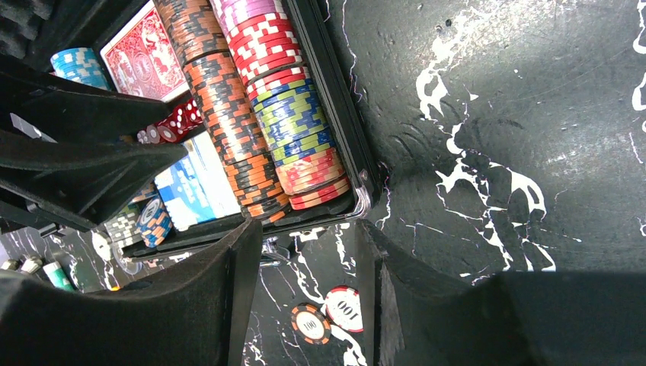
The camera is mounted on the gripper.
Depth comparison between the small green-and-white cylinder at 53,273 and the spot at pixel 388,84: which is farther?
the small green-and-white cylinder at 53,273
Between the spot at pixel 103,258 and the spot at pixel 558,62, which is at greater depth?
the spot at pixel 103,258
What distance is the spot at pixel 520,174 from the camera at? (in millimetres)
175 mm
Give me the range from the camera to the spot at pixel 277,81. (in millimetres)
178 mm
Distance from the spot at pixel 558,62 to the small green-and-white cylinder at 53,273? (in millimetres)
684 mm
What's the depth to the spot at pixel 548,123? (in millimetres)
162 mm
Work out how far the spot at pixel 298,197 is from the camera's viewpoint. (in millimetres)
193 mm
Estimate the true distance between the spot at pixel 548,123 and the spot at pixel 103,258. (in millimetres)
504 mm
